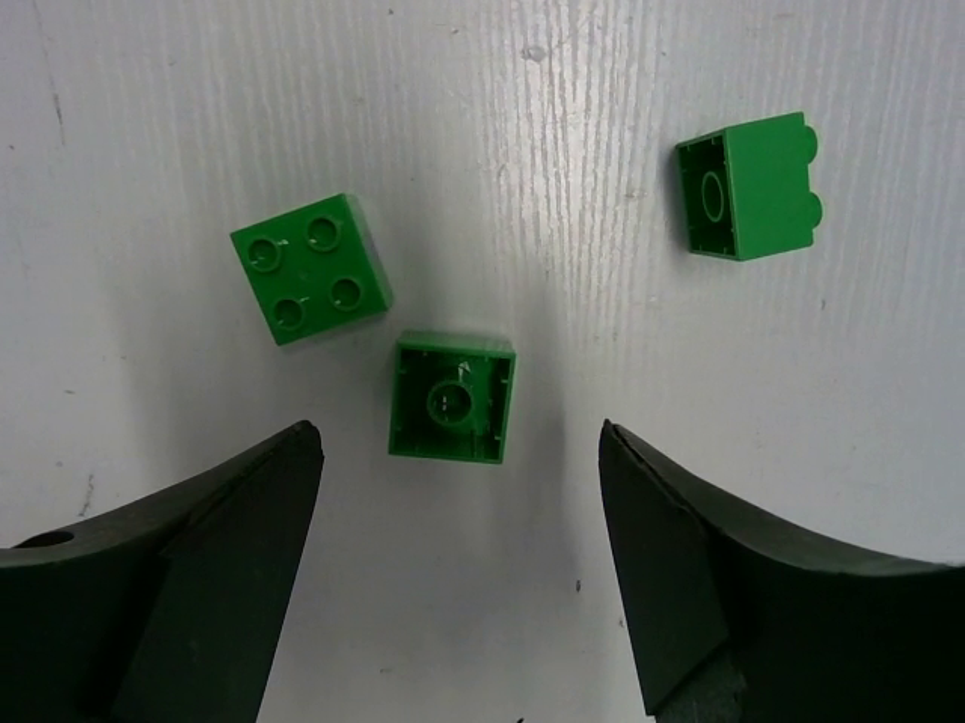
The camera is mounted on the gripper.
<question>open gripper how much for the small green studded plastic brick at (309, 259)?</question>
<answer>3.3 cm</answer>
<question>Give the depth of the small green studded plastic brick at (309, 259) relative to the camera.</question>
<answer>15.1 cm</answer>
